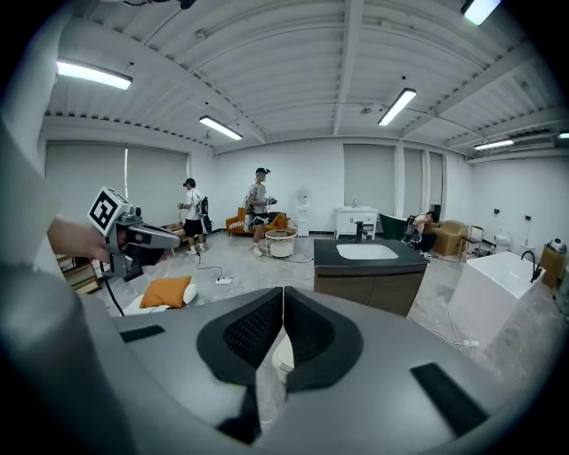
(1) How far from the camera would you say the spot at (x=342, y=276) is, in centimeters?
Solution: about 75.9 centimeters
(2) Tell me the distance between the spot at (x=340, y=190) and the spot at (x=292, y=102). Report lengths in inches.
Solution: about 95.0 inches
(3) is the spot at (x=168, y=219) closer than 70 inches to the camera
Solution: no
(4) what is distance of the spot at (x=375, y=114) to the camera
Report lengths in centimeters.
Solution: about 211.1 centimeters
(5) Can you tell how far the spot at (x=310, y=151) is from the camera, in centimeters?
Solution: about 347.0 centimeters
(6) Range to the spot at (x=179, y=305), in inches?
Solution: about 35.0 inches
